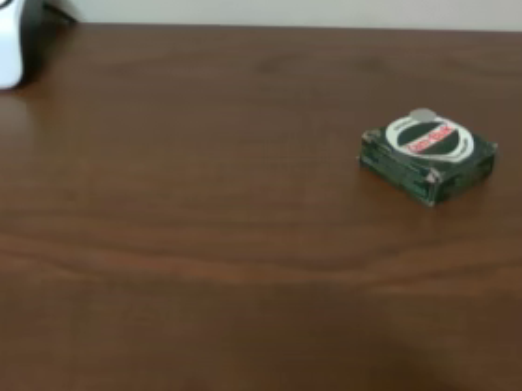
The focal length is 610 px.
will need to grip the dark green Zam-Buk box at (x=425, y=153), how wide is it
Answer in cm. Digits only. 7.1
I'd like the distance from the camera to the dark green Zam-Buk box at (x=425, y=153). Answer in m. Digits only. 0.384
